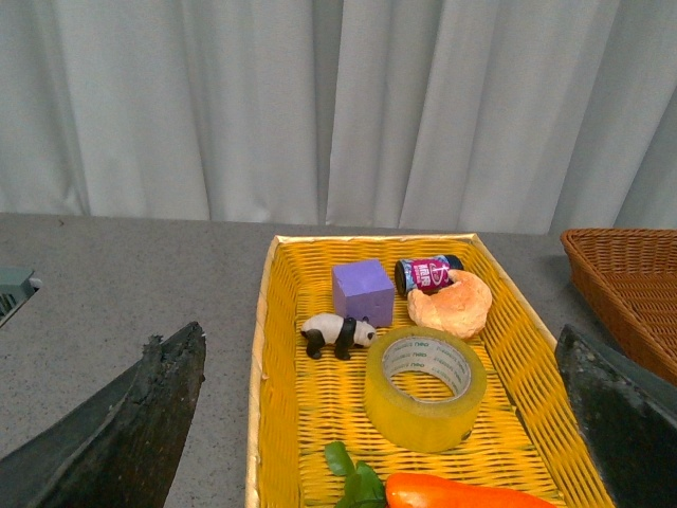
gripper too close to the tape. which way should it move sideways, left or right?
=> Left.
Would the gripper's fingertips stop short of the panda toy on a forward move of 500 mm?
=> No.
What's the horizontal direction, as seen in this image, that the panda toy should be moved to line up with the gripper?
=> Right.
If the gripper were moved 60 mm forward, would its fingertips pass beyond the tape?
=> No.
